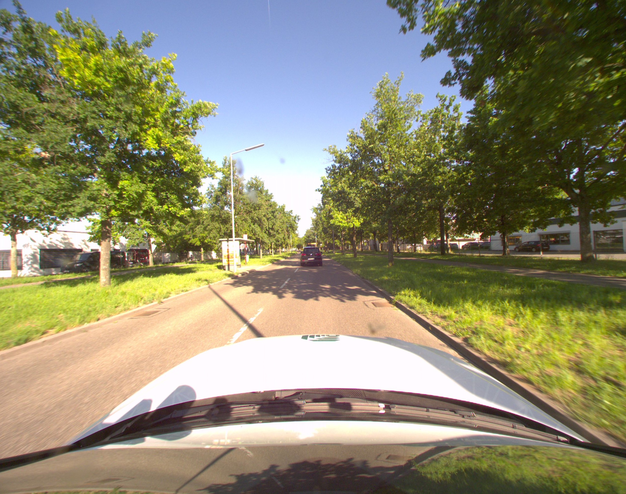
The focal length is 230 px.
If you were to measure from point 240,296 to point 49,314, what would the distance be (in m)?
4.46

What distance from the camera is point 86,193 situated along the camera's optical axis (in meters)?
8.28

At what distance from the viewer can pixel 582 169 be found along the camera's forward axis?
12329 mm

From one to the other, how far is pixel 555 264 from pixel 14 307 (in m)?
20.5

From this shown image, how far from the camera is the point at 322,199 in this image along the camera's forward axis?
97.5 feet

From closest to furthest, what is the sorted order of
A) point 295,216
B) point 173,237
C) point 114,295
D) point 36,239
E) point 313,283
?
point 114,295, point 313,283, point 36,239, point 173,237, point 295,216

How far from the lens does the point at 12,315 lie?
18.9 feet

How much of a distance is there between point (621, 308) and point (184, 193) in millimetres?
12397

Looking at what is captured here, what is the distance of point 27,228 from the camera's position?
14283mm

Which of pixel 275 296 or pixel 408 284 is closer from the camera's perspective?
pixel 275 296

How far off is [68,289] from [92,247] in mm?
24991

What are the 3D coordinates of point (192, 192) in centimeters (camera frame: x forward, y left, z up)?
(888, 473, 200)

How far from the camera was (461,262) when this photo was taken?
16.3 m

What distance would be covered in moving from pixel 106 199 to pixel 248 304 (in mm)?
6898

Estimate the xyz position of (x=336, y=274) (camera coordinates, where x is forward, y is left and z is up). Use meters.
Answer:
(13.37, -1.07, -1.64)

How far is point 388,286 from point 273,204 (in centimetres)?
2726

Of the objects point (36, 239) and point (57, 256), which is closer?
point (36, 239)

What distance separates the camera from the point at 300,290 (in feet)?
28.0

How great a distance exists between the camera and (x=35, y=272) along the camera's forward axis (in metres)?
22.3

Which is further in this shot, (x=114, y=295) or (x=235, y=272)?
(x=235, y=272)

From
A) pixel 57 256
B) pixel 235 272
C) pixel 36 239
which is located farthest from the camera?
pixel 57 256

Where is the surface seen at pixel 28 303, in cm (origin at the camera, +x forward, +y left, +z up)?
(687, 847, -168)

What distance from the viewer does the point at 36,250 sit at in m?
22.5
